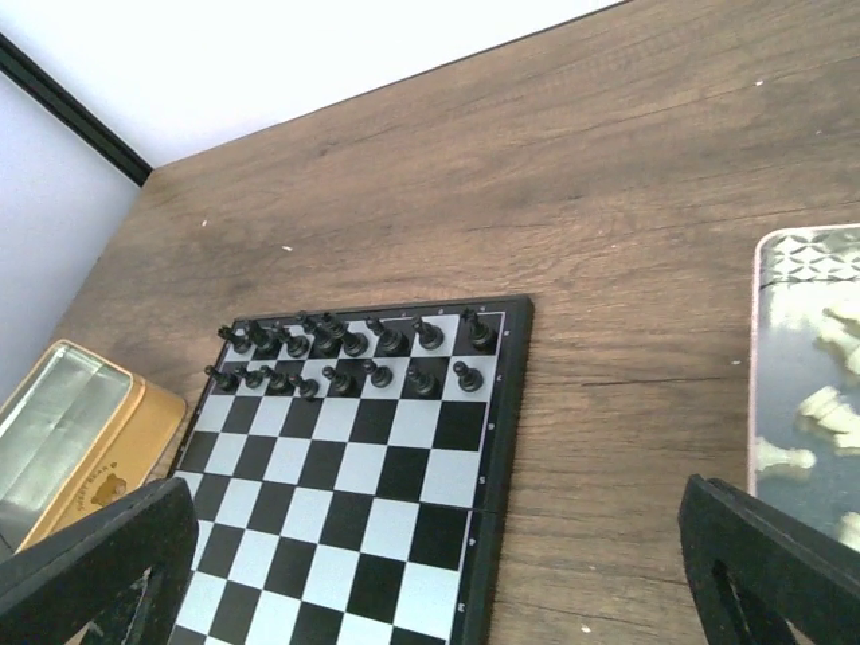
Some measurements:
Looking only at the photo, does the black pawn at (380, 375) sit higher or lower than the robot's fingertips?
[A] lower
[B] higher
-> B
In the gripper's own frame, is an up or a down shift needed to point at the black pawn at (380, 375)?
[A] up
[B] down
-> B
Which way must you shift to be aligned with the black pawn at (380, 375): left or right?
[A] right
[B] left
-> B
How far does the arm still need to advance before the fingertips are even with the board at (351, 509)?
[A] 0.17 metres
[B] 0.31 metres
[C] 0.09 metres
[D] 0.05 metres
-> A
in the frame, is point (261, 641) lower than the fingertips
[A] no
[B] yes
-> B
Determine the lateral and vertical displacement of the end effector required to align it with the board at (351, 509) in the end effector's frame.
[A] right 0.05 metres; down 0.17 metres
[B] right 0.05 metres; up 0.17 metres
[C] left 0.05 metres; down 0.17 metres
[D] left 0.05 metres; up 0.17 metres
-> C
